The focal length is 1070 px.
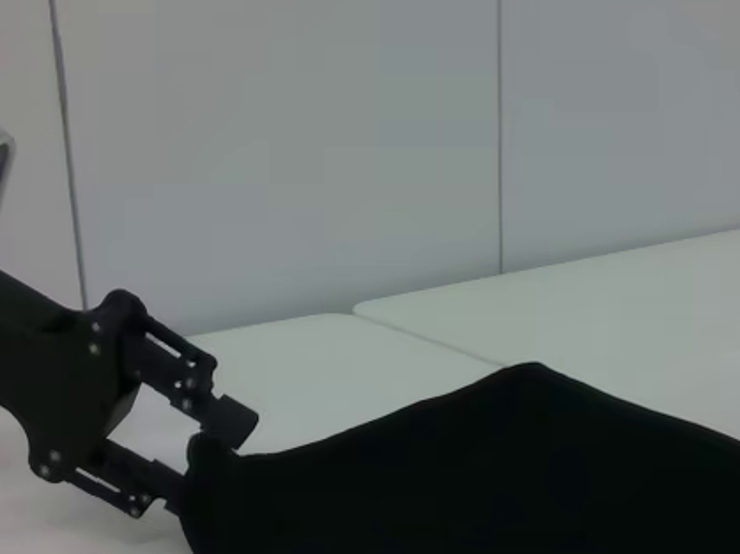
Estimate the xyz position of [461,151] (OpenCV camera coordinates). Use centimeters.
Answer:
(8.2, -11.3, 95.9)

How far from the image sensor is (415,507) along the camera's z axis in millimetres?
491

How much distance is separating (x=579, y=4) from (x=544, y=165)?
151 mm

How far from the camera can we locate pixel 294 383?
2.310 feet

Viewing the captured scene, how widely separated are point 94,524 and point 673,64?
0.779 m

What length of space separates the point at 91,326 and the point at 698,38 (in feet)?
2.658

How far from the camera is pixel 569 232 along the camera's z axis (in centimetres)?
104.2

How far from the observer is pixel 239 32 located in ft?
2.729

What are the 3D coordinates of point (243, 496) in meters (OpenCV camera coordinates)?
(-0.059, 0.102, 0.502)

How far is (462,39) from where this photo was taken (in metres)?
0.938

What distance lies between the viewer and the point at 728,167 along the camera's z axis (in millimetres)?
1132

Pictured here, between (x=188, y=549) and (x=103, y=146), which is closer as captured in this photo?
(x=188, y=549)

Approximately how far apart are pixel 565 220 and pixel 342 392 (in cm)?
43.2

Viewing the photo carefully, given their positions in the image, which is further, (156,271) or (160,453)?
(156,271)

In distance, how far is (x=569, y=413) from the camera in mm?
610

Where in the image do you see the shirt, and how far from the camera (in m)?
[576,537], 0.462 m

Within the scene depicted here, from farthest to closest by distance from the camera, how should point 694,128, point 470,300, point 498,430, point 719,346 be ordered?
point 694,128, point 470,300, point 719,346, point 498,430

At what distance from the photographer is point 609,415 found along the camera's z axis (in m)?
0.606
